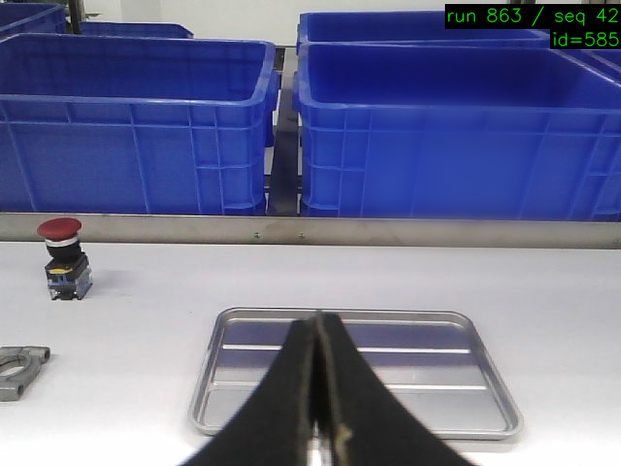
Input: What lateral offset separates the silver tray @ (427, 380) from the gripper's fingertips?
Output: 0.092 m right
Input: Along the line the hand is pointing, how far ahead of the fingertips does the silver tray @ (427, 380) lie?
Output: 0.211 m
